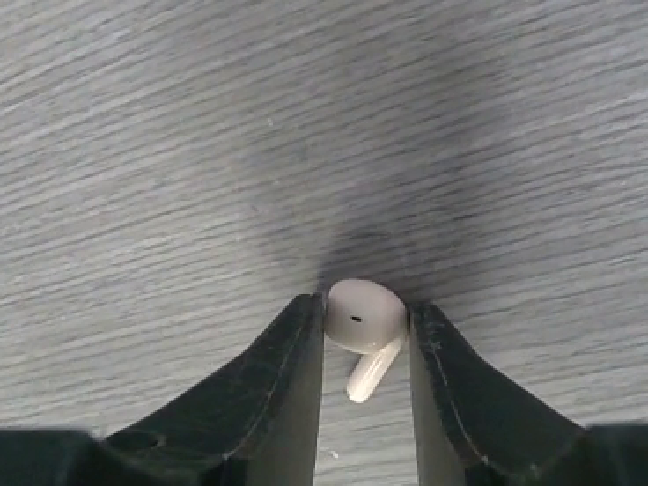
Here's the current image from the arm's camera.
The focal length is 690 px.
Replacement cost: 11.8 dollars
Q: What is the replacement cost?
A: The replacement cost is 11.8 dollars.
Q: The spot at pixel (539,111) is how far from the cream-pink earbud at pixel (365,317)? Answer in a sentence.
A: The distance from the cream-pink earbud at pixel (365,317) to the spot at pixel (539,111) is 0.055 metres.
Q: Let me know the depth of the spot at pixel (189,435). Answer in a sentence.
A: Relative to the camera, the spot at pixel (189,435) sits at a depth of 0.077 metres.
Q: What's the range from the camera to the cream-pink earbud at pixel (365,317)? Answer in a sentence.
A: From the viewpoint of this photo, the cream-pink earbud at pixel (365,317) is 0.147 metres away.
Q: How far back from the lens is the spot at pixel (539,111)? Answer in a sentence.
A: The camera sees the spot at pixel (539,111) at a depth of 0.126 metres.
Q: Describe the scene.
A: A gripper with two dark fingers reaches in from the bottom of the view. Between its fingertips is a small pale pink earbud with a short stem. Beneath it is a grey surface with a streaky wood grain.
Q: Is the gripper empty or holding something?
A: Holding something
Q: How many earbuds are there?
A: One
